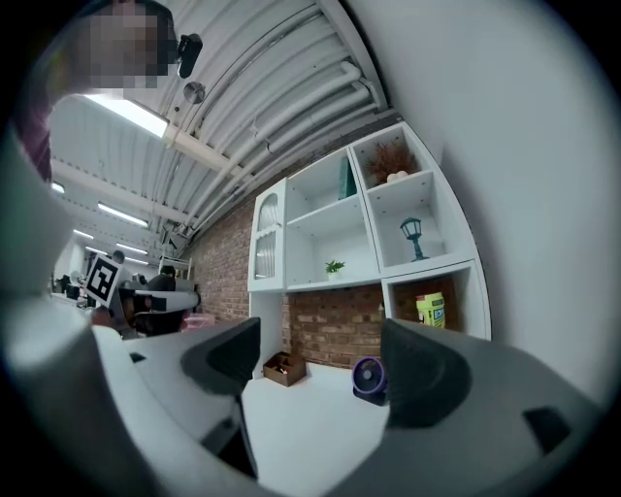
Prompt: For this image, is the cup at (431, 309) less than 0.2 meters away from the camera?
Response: nope

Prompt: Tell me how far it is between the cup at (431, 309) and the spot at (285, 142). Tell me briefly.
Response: About 1.521 meters, straight-line.

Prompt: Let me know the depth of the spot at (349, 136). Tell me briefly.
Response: About 1.117 meters.

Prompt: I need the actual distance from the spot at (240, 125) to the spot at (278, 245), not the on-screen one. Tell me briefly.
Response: Straight line: 1.608 meters.

